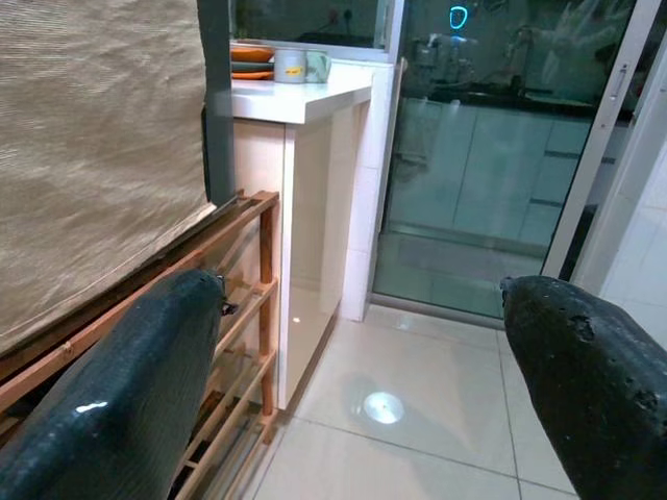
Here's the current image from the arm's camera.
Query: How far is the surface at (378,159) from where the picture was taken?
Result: 115.3 centimetres
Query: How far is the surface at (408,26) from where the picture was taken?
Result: 109.0 centimetres
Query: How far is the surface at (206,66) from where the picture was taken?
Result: 50.4 centimetres
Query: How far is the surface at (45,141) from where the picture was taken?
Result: 32.0 centimetres
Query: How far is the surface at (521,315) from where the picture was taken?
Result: 9.1 centimetres
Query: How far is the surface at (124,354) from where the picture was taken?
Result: 6.3 centimetres
